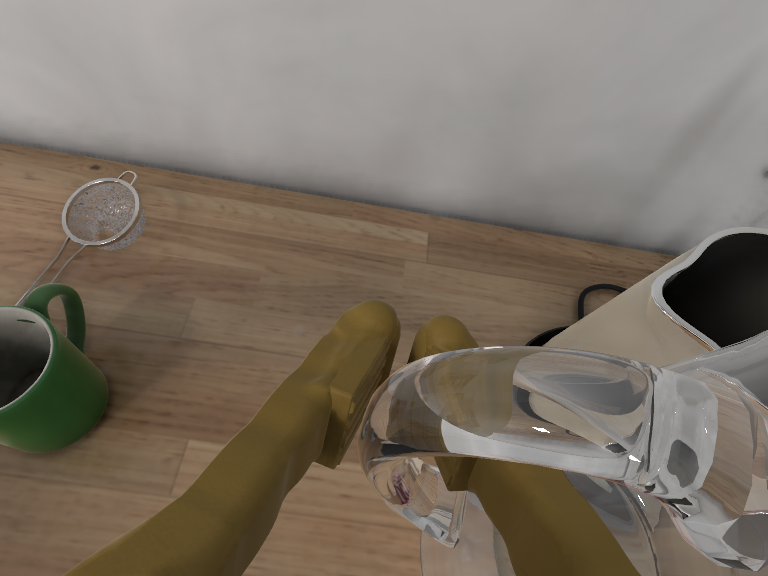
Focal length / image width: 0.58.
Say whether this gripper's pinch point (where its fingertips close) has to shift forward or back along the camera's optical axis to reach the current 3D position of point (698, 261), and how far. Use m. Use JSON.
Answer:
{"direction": "forward", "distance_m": 0.160}

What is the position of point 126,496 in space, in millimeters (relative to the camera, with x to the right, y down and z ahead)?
(-192, 155, 337)

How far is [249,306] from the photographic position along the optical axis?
430 millimetres

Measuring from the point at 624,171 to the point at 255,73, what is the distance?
35.7 centimetres

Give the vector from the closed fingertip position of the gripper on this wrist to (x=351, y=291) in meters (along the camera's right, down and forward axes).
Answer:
(-0.038, -0.015, 0.318)

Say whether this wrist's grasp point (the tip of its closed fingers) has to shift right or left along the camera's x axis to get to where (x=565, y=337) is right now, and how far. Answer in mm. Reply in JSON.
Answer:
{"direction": "right", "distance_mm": 136}

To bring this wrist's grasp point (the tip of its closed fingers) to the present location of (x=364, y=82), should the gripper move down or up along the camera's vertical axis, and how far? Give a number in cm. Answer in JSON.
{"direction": "up", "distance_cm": 19.6}

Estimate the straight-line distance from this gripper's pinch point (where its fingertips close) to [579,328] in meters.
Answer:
0.244

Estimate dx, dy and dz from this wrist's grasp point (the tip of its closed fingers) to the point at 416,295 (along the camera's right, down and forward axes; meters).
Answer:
(0.028, -0.010, 0.325)

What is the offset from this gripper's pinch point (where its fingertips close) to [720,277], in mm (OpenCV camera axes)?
(224, -25, 173)

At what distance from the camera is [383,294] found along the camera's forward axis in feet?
1.494

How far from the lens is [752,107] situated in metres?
0.371

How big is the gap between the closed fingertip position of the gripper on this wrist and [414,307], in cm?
31.8

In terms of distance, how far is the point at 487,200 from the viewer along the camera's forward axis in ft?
1.622

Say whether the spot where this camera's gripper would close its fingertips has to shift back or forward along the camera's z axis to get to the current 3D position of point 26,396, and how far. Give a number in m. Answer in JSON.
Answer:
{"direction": "forward", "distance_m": 0.141}

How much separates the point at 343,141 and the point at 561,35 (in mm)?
209

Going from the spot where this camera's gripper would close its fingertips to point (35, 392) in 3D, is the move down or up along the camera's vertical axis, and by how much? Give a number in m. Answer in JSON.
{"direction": "down", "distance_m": 0.047}

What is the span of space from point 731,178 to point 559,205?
155 mm

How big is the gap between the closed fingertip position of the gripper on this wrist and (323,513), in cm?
26.8

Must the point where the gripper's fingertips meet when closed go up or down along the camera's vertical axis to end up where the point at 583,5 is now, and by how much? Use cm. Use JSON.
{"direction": "up", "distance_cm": 21.9}
